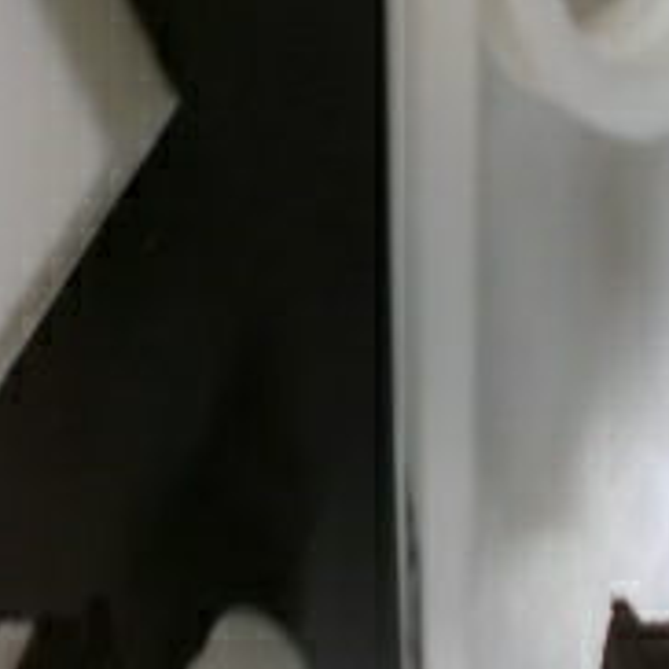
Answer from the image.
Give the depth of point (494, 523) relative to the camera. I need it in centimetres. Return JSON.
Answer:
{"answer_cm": 10.6}
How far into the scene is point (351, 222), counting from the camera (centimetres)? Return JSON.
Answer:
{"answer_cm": 9.8}
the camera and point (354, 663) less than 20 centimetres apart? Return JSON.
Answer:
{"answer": true}
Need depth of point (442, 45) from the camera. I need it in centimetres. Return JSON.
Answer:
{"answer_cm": 9.3}
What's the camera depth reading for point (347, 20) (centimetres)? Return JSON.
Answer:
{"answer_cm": 9.3}
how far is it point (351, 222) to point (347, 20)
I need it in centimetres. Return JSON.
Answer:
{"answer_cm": 1.8}
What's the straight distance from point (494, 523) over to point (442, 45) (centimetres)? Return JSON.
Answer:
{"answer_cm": 4.9}
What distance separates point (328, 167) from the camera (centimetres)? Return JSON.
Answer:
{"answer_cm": 9.7}
